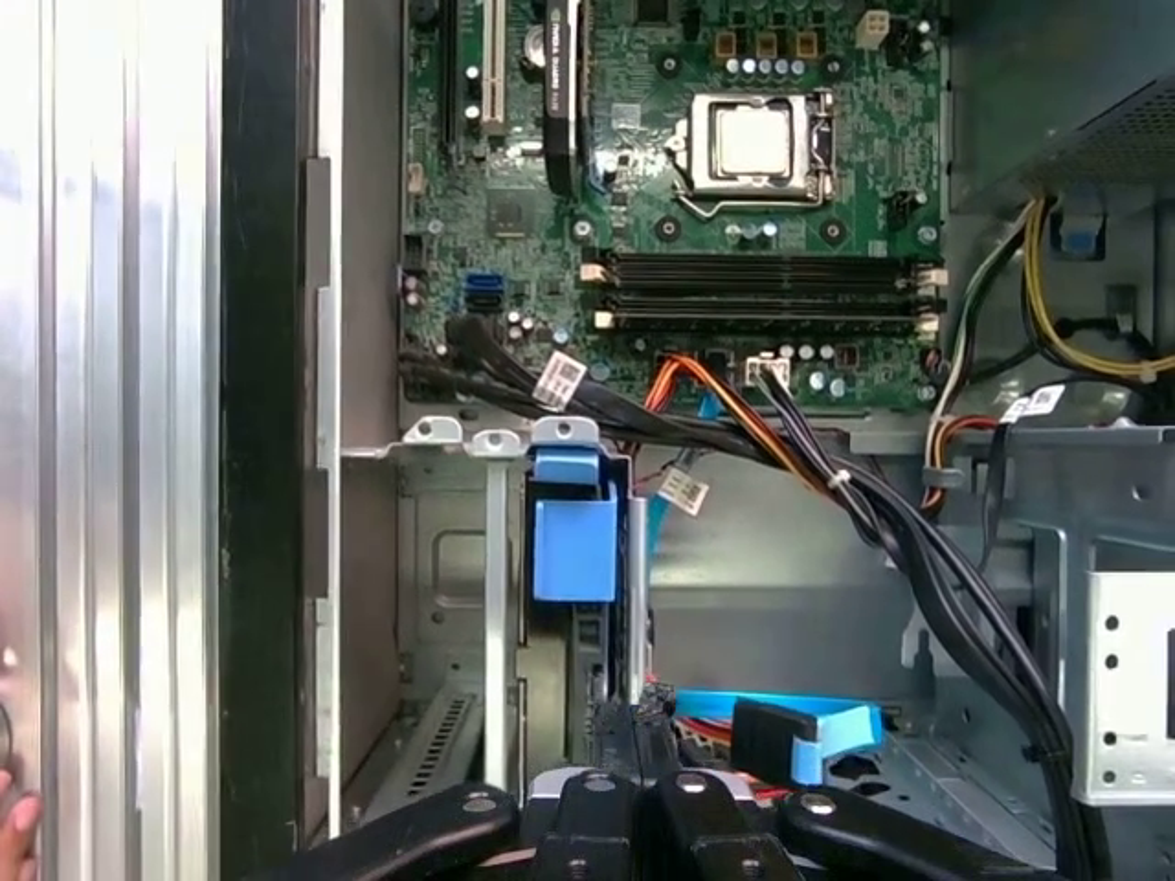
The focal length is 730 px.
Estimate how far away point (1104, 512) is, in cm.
22.6
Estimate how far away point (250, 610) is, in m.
0.171
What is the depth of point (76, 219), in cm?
34.2
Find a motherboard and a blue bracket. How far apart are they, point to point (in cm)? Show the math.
Motherboard: at (647, 178), depth ≈ 32.8 cm
Blue bracket: at (577, 531), depth ≈ 18.9 cm
Gap in the image plane ≈ 14.7 cm
Depth gap = 32.8 − 18.9 = 13.9 cm
Distance = √(gap in the image plane² + depth gap²) = √(14.7² + 13.9²) = 20.2 cm
